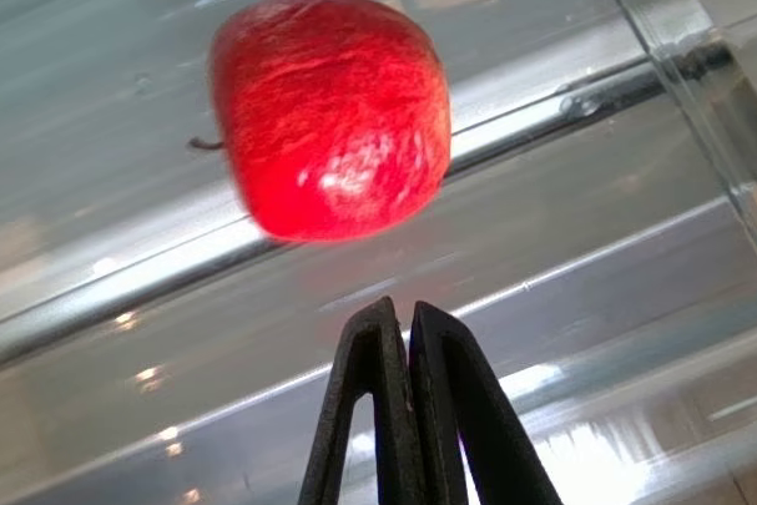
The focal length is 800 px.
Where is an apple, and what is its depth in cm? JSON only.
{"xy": [334, 115], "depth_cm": 23.1}
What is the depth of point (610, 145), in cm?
34.7
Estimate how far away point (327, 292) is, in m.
0.348
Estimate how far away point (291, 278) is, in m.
0.353
